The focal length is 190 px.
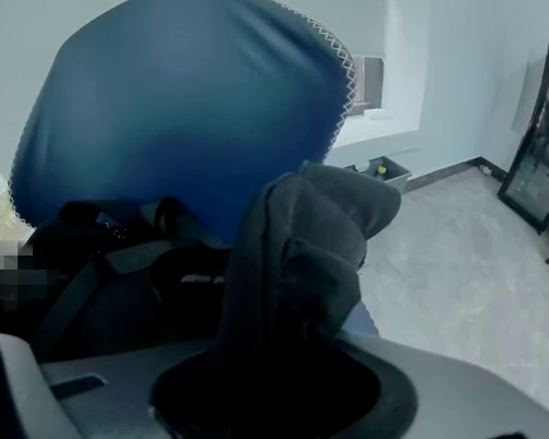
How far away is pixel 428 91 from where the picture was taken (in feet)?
1.780

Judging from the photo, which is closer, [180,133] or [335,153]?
[180,133]

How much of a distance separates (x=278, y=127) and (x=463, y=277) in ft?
2.765

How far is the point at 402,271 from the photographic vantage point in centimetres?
61.7

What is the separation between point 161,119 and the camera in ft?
0.648

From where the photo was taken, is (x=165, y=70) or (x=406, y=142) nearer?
(x=165, y=70)

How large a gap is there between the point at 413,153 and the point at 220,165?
89.2cm

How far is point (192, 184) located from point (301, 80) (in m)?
0.185

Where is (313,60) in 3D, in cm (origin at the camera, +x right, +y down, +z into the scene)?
(3.6, -16.1, 15.8)

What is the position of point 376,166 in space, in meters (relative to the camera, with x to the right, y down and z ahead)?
(0.419, -0.224, 0.713)

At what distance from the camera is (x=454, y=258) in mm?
580

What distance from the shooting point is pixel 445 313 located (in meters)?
0.461

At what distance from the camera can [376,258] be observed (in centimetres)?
68.6

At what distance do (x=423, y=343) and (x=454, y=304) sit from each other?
0.644ft

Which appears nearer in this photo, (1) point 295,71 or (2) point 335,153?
(1) point 295,71

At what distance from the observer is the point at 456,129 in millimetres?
707

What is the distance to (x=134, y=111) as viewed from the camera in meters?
0.186

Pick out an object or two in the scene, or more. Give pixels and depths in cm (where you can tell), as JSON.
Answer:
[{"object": "chair", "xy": [177, 90], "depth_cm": 18.3}, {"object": "bag", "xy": [308, 239]}]
